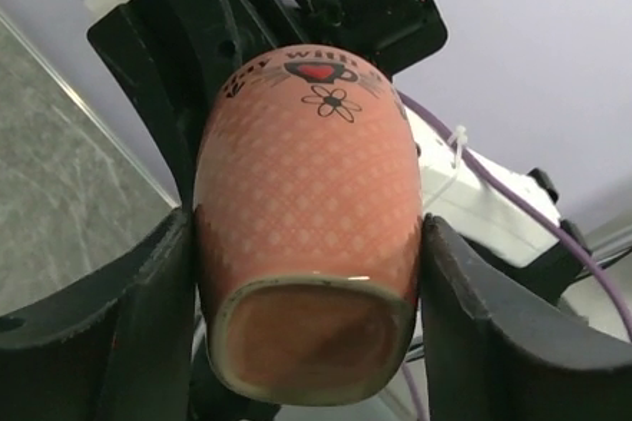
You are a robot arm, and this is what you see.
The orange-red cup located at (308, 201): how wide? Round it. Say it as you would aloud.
Five centimetres.
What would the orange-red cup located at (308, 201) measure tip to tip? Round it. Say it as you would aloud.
Ten centimetres.
